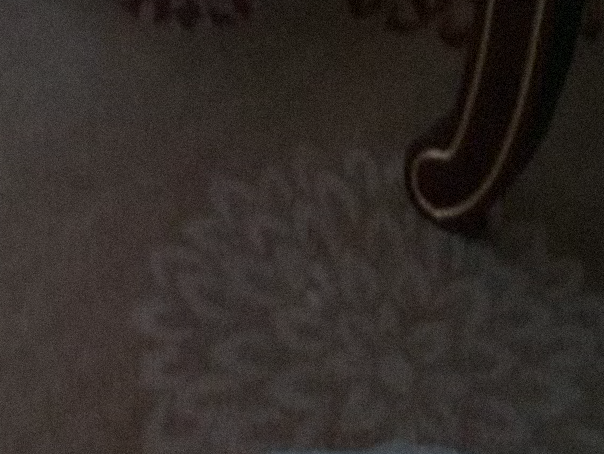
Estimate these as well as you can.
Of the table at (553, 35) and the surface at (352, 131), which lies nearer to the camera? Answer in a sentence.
That would be the table at (553, 35).
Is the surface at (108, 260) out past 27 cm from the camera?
yes
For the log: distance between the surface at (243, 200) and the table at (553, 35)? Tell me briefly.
Roughly 30.3 cm in a straight line.
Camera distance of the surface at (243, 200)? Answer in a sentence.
Its depth is about 73.4 cm.
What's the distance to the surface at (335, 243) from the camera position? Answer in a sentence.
It's about 73.2 cm away.
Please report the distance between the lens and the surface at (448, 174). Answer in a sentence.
The depth is 67.9 cm.
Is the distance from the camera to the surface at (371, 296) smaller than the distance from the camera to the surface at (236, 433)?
no
